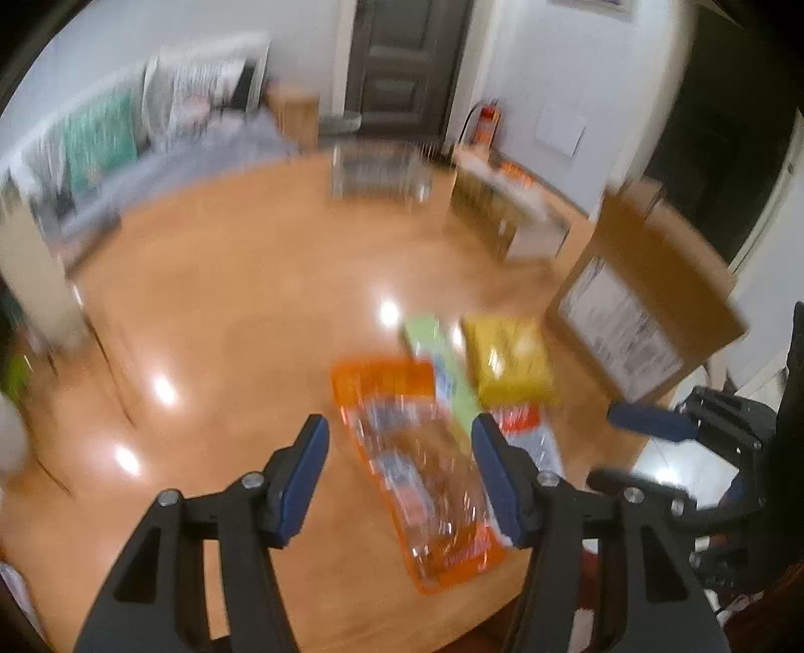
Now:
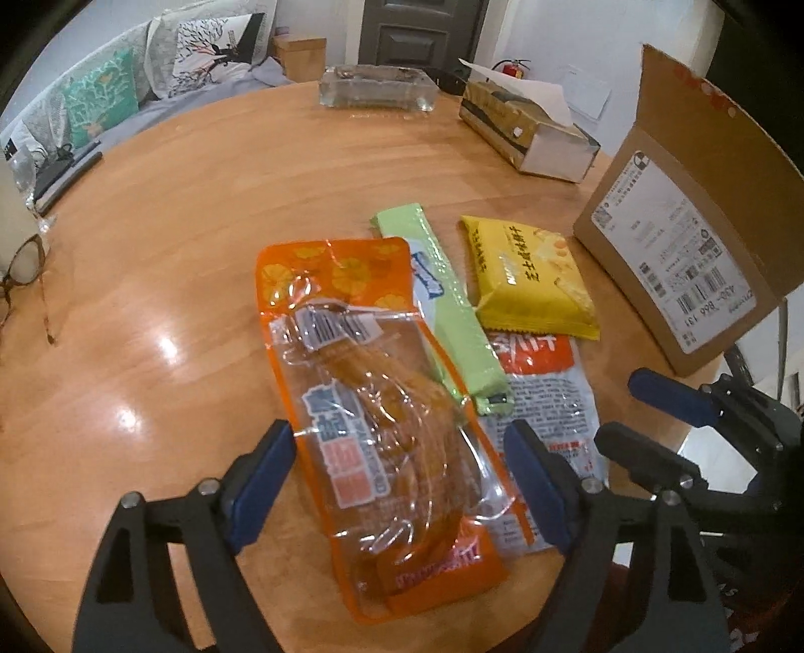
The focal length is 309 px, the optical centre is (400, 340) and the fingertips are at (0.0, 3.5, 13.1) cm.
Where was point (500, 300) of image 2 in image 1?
[492, 385]
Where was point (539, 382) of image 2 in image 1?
[519, 438]
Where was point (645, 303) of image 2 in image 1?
[600, 367]
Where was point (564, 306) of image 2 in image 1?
[535, 383]
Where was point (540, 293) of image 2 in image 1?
[519, 376]
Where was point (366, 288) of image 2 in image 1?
[405, 386]
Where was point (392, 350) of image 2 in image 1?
[428, 429]
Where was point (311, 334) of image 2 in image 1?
[377, 422]
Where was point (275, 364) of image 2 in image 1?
[355, 441]
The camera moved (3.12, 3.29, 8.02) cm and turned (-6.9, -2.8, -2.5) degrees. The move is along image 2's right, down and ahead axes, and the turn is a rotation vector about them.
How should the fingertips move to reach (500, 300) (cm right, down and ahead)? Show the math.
In image 1: (492, 385)
Lens distortion: too large to triangulate
Estimated depth: about 15.0 cm
Right of the camera: about 5.0 cm
Down from the camera: about -2.0 cm
Offset = (right, down, depth) - fingertips = (5.0, -2.0, 15.0) - (0.0, 3.5, 13.1) = (5.0, -5.5, 1.9) cm
If I closed now, would that point be between the fingertips? no
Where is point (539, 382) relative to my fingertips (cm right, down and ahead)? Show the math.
In image 1: (519, 438)
Lens distortion: too large to triangulate
Estimated depth: about 14.1 cm
Right of the camera: about 6.9 cm
Down from the camera: about 2.1 cm
Offset = (right, down, depth) - fingertips = (6.9, 2.1, 14.1) - (0.0, 3.5, 13.1) = (6.9, -1.4, 1.0) cm
If I closed now, would that point be between the fingertips? no
